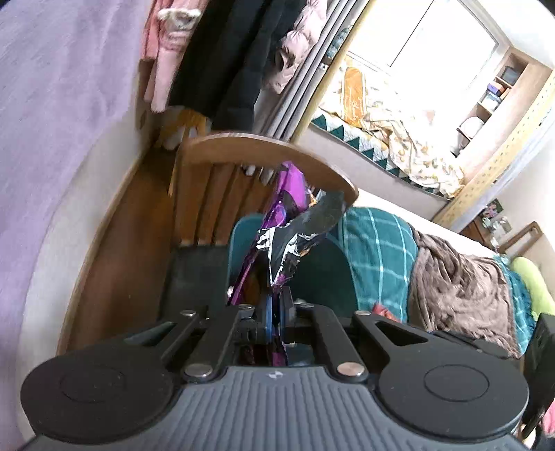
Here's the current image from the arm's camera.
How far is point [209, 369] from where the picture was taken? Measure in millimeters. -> 57 mm.
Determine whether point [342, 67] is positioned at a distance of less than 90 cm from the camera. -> No.
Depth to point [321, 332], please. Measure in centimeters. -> 8 cm.
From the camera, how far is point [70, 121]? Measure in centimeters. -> 32 cm.
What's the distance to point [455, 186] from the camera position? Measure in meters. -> 1.72 m.
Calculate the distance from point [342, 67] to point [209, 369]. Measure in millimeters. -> 1827 mm.
